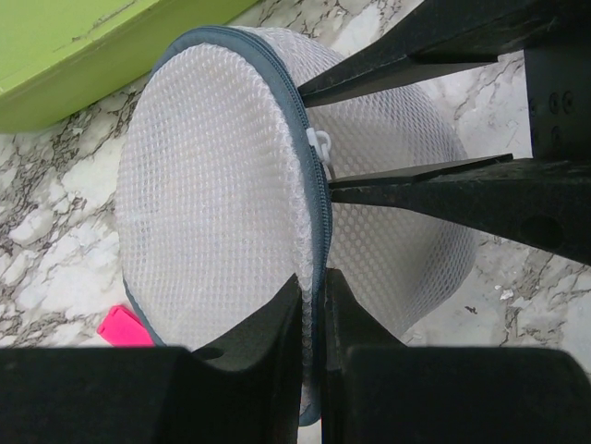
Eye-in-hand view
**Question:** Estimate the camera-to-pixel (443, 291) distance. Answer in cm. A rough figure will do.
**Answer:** I'd estimate 20 cm.

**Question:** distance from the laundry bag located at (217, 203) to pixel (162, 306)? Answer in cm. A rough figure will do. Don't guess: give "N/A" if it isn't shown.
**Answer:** It comes to 7 cm.

